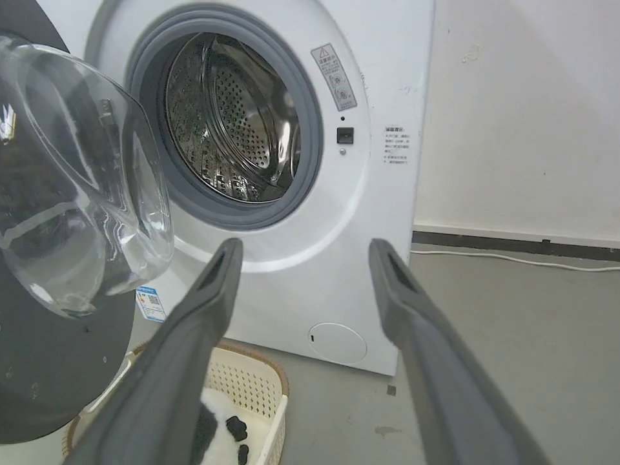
Query: How far back from the basket located at [259, 387] is the drum located at [233, 116] along the optical axis?
(a) 106 mm
(b) 178 mm
(c) 300 mm
Result: c
Query: Which sits closer to the camera, the point at [394, 156] or the point at [469, 37], in this frame?
(a) the point at [394, 156]
(b) the point at [469, 37]
Result: a
Query: From the camera's point of view, is the point at [321, 68] more than 580 mm away?
(a) No
(b) Yes
Result: a
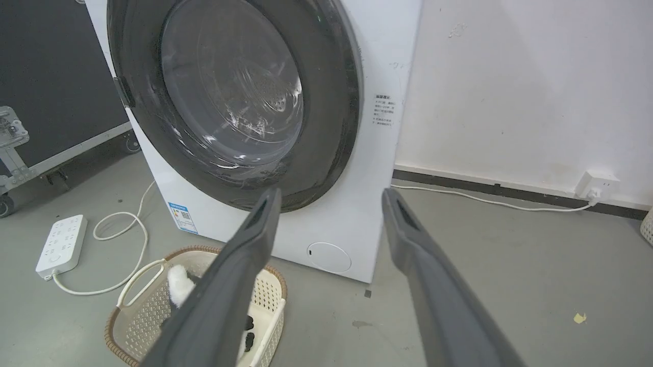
Query: How far back from the point at [136, 104] is the point at [596, 84] along the optical axis?
(a) 89 mm
(b) 181 mm
Result: b
Query: Which sits closer to the camera, the point at [335, 304] or the pale wall located at [510, 76], in this frame?
(a) the pale wall located at [510, 76]
(b) the point at [335, 304]
Result: b
Query: From the camera's point of view, is the point at [477, 238] more than 2000 mm away?
(a) Yes
(b) No
Result: b
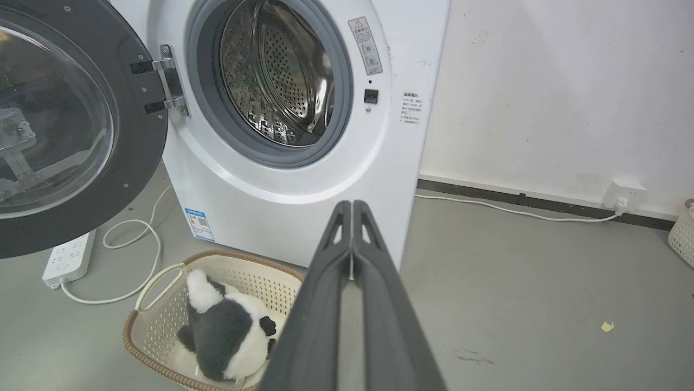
Query: Which sits closer to the camera, the white power strip located at [70, 260] or the point at [355, 133], in this frame?
(a) the point at [355, 133]
(b) the white power strip located at [70, 260]
Result: a
Query: From the camera's point of view, is the point at [186, 83] more than 370 mm away?
(a) No
(b) Yes
Result: b
